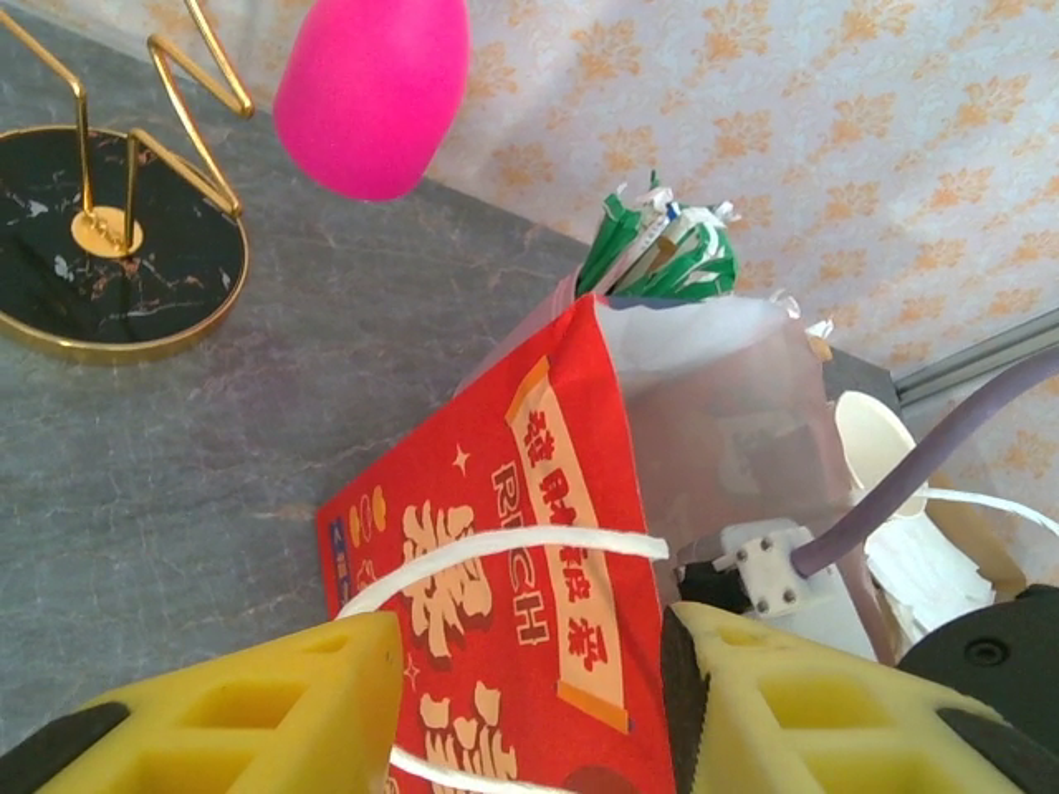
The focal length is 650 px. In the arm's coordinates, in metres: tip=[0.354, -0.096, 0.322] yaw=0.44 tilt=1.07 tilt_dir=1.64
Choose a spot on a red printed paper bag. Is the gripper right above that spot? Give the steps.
Red printed paper bag: at (535, 685)
Where the gripper would land: (197, 724)
Offset right in the picture ≈ 0.069 m
Offset up in the picture ≈ 0.005 m
Picture right, in the arm's axes = (cos(yaw), sin(yaw)) = (cos(0.44), sin(0.44)) = (0.905, 0.426)
Picture up, in the arm's axes = (-sin(yaw), cos(yaw)) = (-0.426, 0.905)
Move = offset right × picture right + offset up × picture up = 0.069 × (0.905, 0.426) + 0.005 × (-0.426, 0.905) = (0.060, 0.034) m
Goal = tip + move = (0.354, -0.096) + (0.060, 0.034) = (0.414, -0.062) m
Distance to move = √(0.060² + 0.034²) = 0.069 m
Lined up (within 0.02 m)? 0.069 ≥ 0.02, so no
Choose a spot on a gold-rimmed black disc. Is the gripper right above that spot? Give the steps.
Gold-rimmed black disc: at (78, 305)
Where the gripper would land: (197, 724)
Offset right in the picture ≈ -0.108 m
Offset up in the picture ≈ 0.205 m
Picture right, in the arm's axes = (cos(yaw), sin(yaw)) = (cos(0.44), sin(0.44)) = (0.905, 0.426)
Picture up, in the arm's axes = (-sin(yaw), cos(yaw)) = (-0.426, 0.905)
Move = offset right × picture right + offset up × picture up = -0.108 × (0.905, 0.426) + 0.205 × (-0.426, 0.905) = (-0.185, 0.140) m
Goal = tip + move = (0.354, -0.096) + (-0.185, 0.140) = (0.169, 0.044) m
Distance to move = √((-0.185)² + 0.140²) = 0.232 m
Lined up (within 0.02 m)? 0.232 ≥ 0.02, so no
